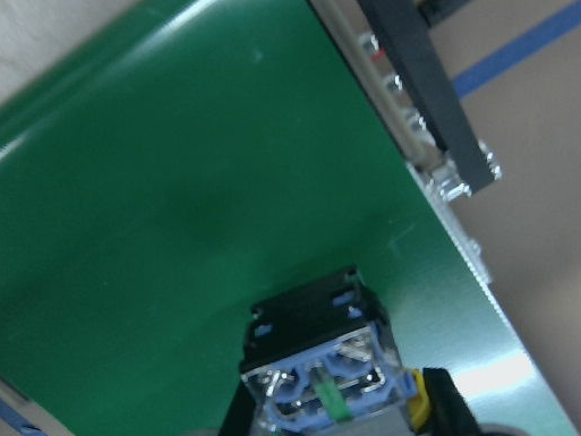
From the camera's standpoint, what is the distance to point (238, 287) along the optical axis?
0.556ft

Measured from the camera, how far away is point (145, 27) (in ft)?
0.446

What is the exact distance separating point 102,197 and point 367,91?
82 mm

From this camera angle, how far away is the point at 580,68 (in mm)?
216

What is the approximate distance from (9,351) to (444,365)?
0.486 feet

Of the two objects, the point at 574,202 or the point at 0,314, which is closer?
the point at 0,314

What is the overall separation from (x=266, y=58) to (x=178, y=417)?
0.130 metres

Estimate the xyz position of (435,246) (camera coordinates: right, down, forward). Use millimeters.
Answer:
(46, 9, 168)

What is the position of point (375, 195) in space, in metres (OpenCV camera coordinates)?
(0.026, -0.007, 0.159)

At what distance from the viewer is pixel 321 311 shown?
139 millimetres

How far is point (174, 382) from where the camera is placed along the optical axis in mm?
184

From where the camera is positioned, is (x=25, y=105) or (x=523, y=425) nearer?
(x=25, y=105)

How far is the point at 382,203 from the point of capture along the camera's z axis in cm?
16.0

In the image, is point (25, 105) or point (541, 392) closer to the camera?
point (25, 105)

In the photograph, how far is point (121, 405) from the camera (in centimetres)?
18.7

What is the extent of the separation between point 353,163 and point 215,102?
0.043 meters

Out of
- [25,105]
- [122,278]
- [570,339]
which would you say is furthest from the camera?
[570,339]

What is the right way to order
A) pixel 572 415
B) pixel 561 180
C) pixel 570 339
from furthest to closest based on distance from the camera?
pixel 572 415, pixel 570 339, pixel 561 180

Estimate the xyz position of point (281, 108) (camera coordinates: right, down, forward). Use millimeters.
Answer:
(-2, -31, 145)

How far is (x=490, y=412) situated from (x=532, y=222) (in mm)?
94

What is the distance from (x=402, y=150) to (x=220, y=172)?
0.176ft

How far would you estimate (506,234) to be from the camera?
0.248m

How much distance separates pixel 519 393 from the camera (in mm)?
198
